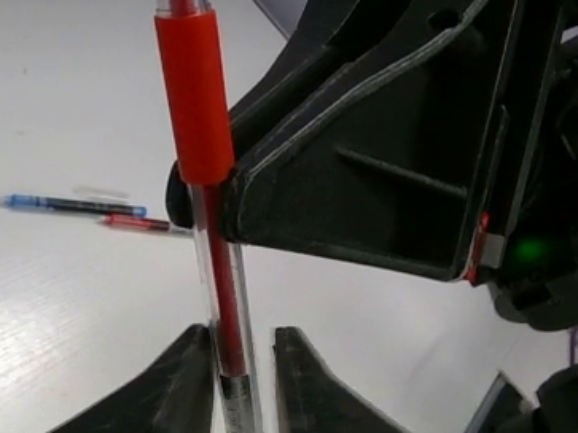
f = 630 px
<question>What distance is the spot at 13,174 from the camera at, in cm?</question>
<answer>47.3 centimeters</answer>
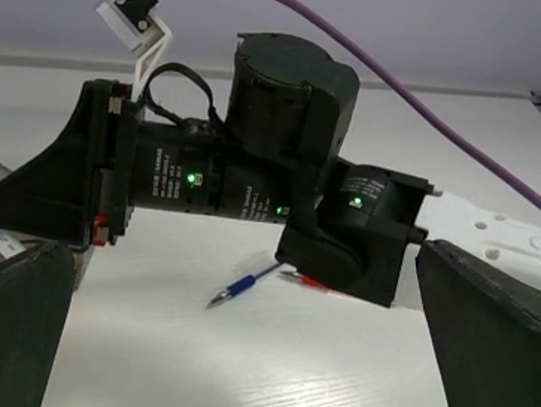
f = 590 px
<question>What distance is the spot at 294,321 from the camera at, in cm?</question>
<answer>53.9 centimeters</answer>
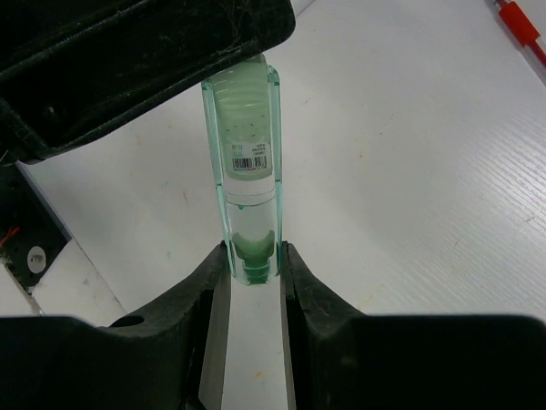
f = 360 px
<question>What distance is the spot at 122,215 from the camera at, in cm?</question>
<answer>35.6 centimeters</answer>
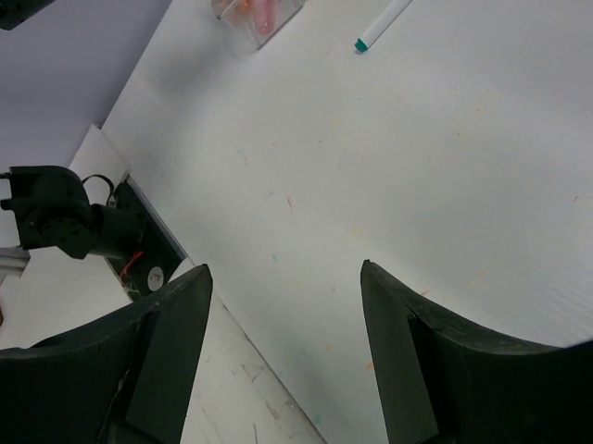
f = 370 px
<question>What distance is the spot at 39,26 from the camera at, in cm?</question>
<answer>52.3 centimeters</answer>
